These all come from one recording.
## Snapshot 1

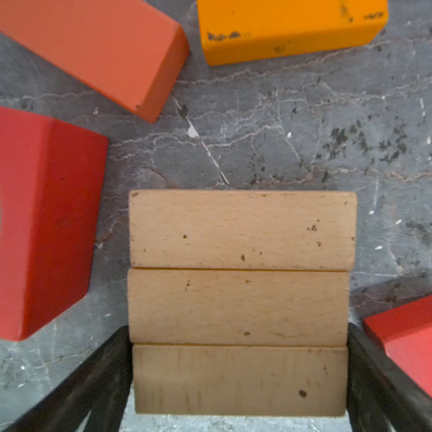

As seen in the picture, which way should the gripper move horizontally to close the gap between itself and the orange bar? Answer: right
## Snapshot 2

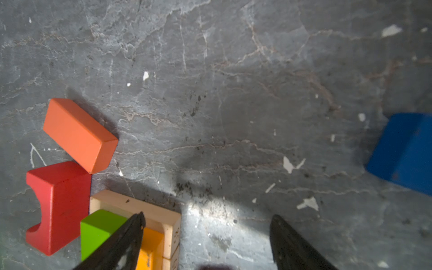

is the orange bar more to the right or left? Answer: left
